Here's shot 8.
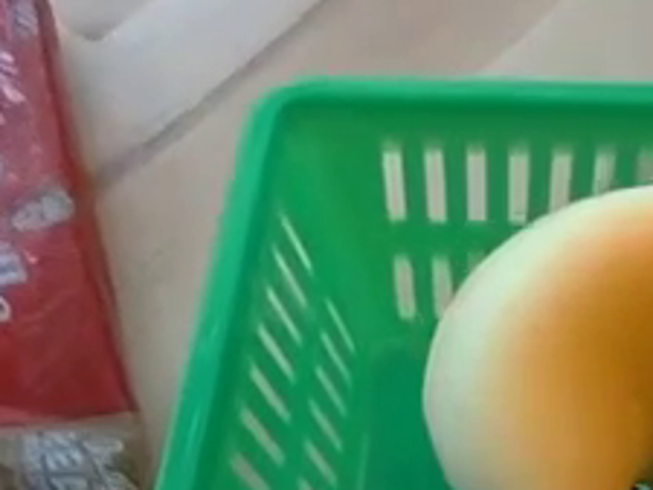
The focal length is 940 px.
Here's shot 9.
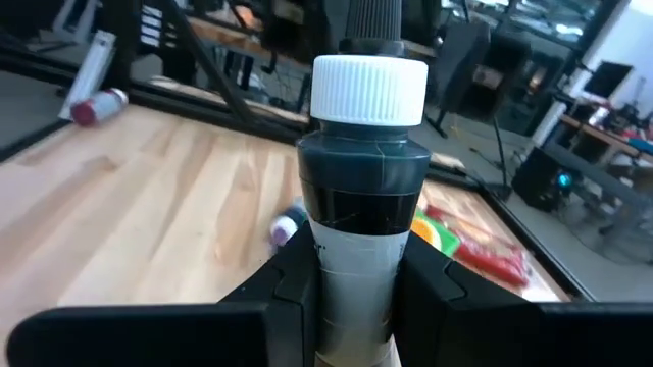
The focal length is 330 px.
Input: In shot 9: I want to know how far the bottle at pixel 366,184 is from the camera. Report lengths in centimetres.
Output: I'd estimate 7.4 cm.
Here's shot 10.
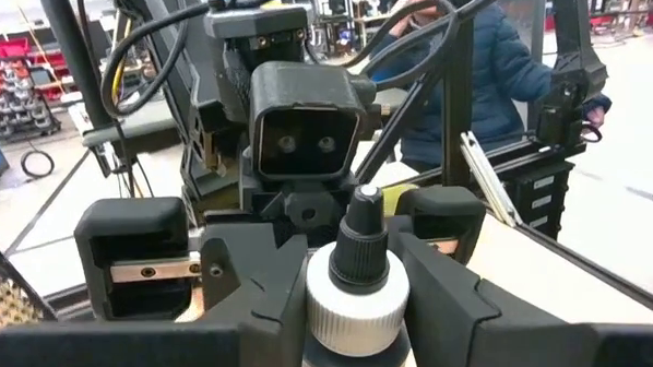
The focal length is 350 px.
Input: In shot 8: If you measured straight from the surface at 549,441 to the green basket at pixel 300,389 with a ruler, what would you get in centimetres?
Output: I'd say 6.7 cm.
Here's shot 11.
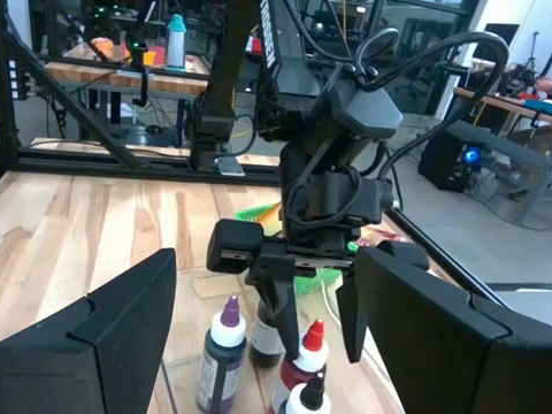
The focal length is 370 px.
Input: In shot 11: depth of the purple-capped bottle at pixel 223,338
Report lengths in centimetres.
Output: 29.0 cm or so.
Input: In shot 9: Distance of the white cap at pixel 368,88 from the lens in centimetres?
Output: The white cap at pixel 368,88 sits about 7.3 cm away.
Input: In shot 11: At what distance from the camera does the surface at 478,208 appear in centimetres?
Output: The depth is 332.1 cm.
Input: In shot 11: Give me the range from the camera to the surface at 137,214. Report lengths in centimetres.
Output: Estimated at 59.2 cm.
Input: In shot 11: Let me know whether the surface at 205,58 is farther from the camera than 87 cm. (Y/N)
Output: Y
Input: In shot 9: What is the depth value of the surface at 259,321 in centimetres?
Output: Around 3.6 cm.
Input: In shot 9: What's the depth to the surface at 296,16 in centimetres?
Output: It's 23.2 cm away.
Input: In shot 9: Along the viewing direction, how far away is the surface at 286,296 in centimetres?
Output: 6.1 cm.
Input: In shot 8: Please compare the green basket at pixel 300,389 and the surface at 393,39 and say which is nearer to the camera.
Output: The green basket at pixel 300,389 is in front.
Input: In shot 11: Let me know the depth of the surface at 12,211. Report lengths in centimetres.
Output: 52.7 cm.
